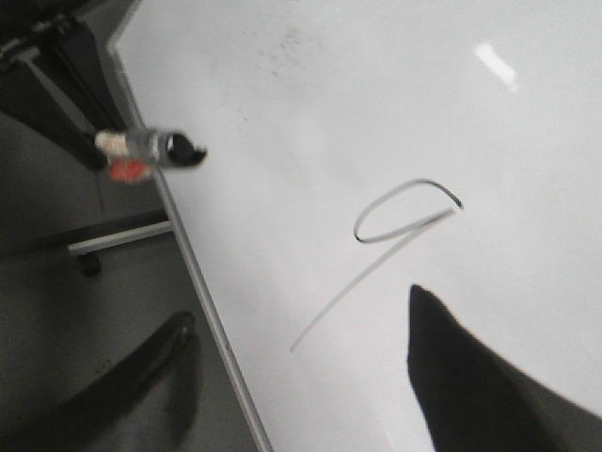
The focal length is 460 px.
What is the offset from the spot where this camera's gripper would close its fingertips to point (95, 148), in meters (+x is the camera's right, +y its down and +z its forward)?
(-0.117, -0.070, 0.147)

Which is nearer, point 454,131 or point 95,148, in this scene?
point 95,148

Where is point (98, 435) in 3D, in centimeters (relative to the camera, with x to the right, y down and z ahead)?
(-2.8, 3.1, 6.5)

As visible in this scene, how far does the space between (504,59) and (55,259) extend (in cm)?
119.6

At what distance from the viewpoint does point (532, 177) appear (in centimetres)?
33.2

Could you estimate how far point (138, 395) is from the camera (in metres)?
0.08

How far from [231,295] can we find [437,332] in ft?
1.43

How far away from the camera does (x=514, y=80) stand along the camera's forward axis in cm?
34.9

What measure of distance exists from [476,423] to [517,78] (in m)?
0.33

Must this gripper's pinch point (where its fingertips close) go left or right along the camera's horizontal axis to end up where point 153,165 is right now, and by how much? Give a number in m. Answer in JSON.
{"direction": "left", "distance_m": 0.080}

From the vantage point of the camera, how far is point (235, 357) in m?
0.50

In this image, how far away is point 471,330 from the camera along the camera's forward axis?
0.34 meters

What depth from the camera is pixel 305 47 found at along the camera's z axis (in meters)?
0.49

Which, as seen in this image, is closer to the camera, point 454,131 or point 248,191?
point 454,131

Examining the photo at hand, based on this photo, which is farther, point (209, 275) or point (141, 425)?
point (209, 275)

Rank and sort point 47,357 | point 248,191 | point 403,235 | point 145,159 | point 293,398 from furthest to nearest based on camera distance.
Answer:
point 47,357
point 248,191
point 293,398
point 403,235
point 145,159

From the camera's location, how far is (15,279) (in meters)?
1.17

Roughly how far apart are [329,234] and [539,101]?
0.664 ft

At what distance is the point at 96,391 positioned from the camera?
0.08 meters

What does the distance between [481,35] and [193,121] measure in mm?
362

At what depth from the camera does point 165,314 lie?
1182mm

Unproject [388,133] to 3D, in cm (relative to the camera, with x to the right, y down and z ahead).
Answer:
(8.1, -7.3, 41.3)

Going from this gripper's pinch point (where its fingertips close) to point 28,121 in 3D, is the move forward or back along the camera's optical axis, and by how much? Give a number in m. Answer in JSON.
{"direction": "forward", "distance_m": 0.121}

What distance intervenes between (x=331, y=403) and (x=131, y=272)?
951 millimetres

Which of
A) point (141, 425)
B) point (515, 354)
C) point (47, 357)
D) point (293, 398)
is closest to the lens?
point (141, 425)

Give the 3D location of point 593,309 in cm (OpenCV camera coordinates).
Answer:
(18.8, 6.0, 29.8)

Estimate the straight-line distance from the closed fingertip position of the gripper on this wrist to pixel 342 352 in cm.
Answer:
31.0
